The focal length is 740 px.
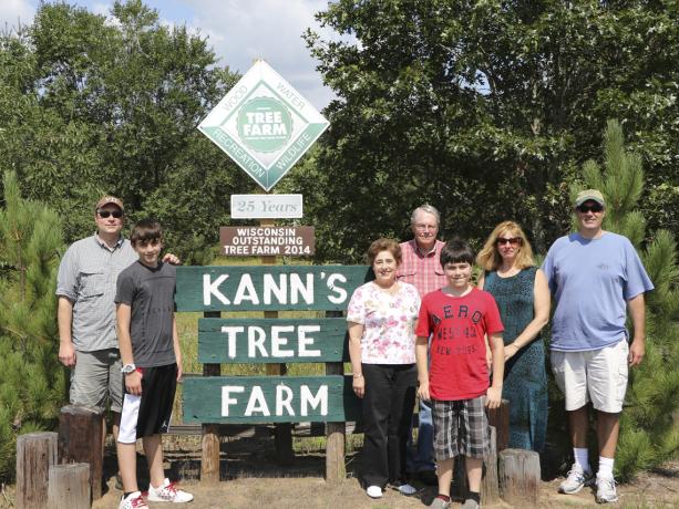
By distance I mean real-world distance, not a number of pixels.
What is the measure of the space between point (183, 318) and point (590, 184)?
12070 millimetres

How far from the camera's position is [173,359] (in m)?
4.65

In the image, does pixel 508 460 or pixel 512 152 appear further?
pixel 512 152

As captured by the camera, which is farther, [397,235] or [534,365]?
[397,235]

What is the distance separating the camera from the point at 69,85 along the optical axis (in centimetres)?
3371

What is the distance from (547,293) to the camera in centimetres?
474

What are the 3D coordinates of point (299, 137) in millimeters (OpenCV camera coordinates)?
(-312, -913, 5763)

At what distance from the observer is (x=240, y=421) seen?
208 inches

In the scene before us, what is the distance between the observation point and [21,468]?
4.57 m

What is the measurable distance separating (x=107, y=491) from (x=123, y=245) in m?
1.73

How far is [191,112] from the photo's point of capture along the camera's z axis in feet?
111

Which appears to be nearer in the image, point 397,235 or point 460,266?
point 460,266

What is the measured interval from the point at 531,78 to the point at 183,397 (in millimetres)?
13001

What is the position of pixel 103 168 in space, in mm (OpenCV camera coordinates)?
(-10023, -3647, 31094)

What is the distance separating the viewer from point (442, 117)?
15.6 metres

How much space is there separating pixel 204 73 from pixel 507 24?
23.2 meters

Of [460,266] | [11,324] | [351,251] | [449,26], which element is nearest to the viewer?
[460,266]

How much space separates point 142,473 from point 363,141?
1251 centimetres

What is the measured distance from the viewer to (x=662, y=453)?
17.4 ft

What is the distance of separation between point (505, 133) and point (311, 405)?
1039cm

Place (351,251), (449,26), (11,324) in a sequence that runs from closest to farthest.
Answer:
(11,324)
(449,26)
(351,251)

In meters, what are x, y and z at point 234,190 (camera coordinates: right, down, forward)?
(-4.86, -2.94, 33.93)

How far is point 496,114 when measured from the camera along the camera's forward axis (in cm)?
1603
